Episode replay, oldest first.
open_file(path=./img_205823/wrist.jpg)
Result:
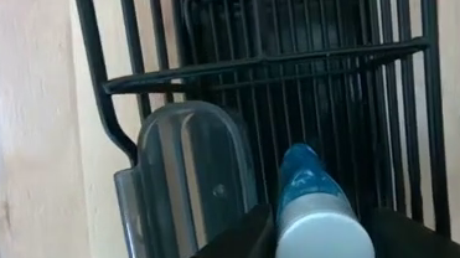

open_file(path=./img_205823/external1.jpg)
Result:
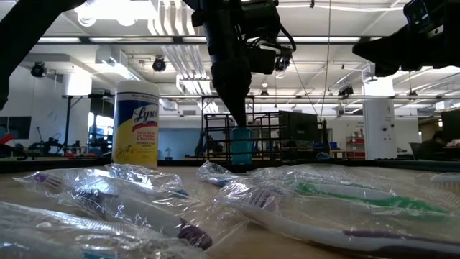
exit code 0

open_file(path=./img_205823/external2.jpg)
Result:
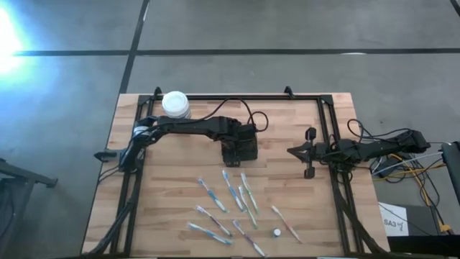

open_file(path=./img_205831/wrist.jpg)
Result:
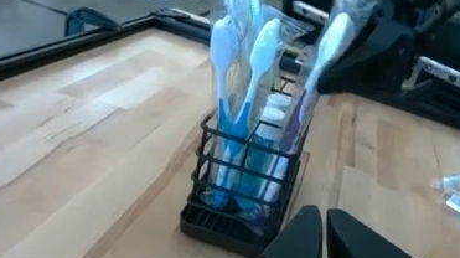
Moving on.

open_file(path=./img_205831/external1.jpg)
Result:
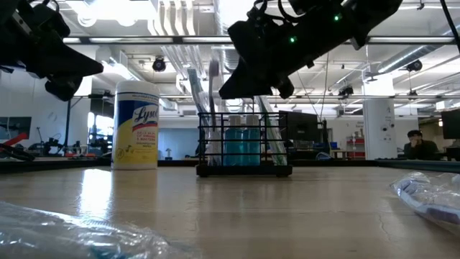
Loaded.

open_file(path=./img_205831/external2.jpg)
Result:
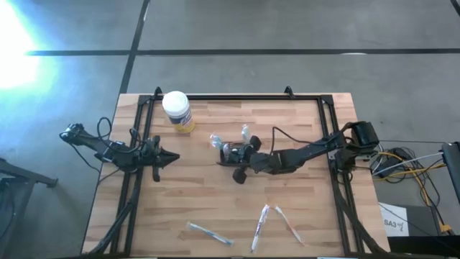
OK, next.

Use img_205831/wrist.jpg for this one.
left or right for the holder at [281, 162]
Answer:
left
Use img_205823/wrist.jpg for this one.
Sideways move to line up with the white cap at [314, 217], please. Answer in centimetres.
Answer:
0.4 cm left, approximately.
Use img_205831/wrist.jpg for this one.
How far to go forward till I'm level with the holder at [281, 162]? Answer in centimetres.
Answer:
17.7 cm more.
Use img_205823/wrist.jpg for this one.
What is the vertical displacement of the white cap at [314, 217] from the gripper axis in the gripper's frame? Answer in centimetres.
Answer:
Move 1.0 cm up.
